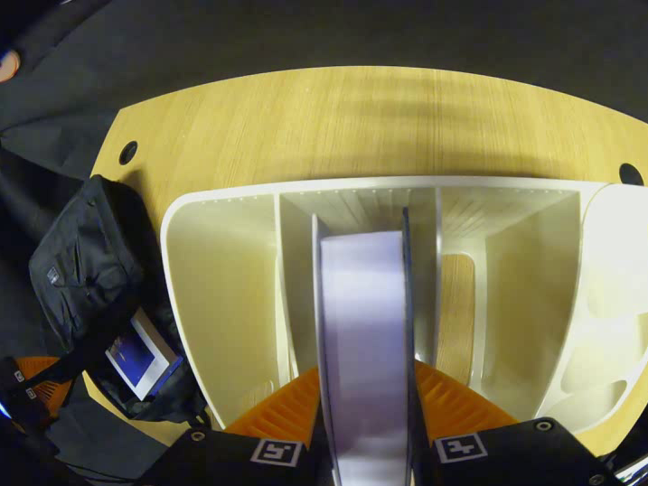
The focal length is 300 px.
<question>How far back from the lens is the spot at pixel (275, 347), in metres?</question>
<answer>0.304 metres</answer>
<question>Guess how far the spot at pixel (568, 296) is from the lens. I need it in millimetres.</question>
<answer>120 millimetres</answer>
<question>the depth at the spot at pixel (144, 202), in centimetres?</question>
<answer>39.4 centimetres</answer>
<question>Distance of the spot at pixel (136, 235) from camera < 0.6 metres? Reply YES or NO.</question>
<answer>YES</answer>
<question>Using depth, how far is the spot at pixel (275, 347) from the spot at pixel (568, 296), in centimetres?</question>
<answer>28.6 centimetres</answer>
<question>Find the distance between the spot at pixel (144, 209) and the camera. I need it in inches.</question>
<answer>15.2 inches</answer>
